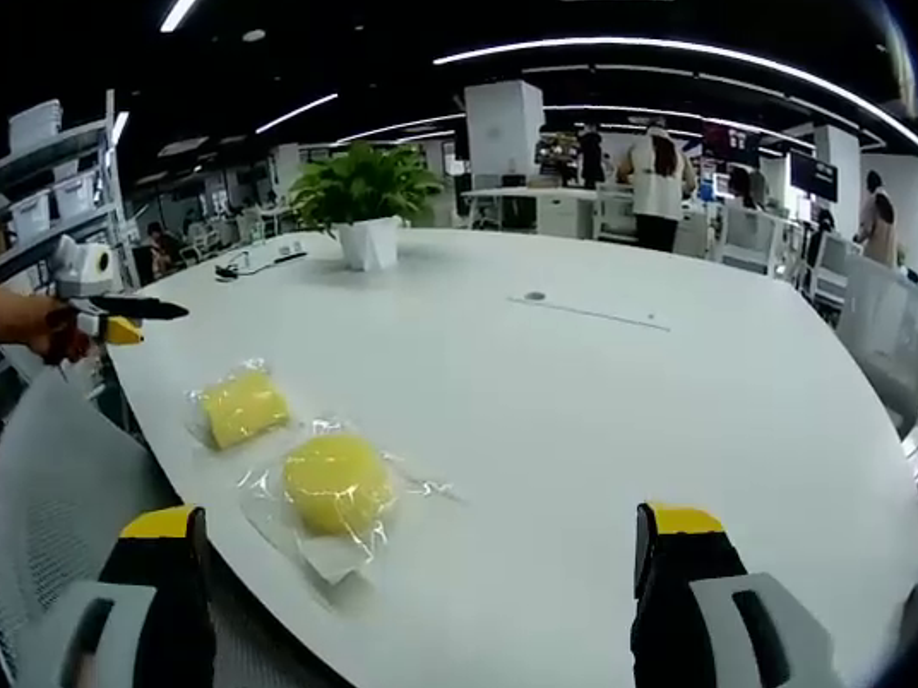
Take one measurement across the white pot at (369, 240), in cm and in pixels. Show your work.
True size: about 13.7 cm
Edges: (343, 249), (397, 241)
Size in pixels = sqrt((397 - 343)^2 + (249 - 241)^2) = 55 px
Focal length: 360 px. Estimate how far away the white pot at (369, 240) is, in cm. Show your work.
Distance = focal length * true size / size in pixels = 360 * 13.7 / 55 = 89.7 cm
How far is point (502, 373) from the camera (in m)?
0.412
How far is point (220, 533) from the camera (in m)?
0.237
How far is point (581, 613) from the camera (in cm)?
16.2
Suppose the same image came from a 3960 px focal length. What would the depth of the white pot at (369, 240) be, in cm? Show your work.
Distance = focal length * true size / size in pixels = 3960 * 13.7 / 55 = 986.4 cm
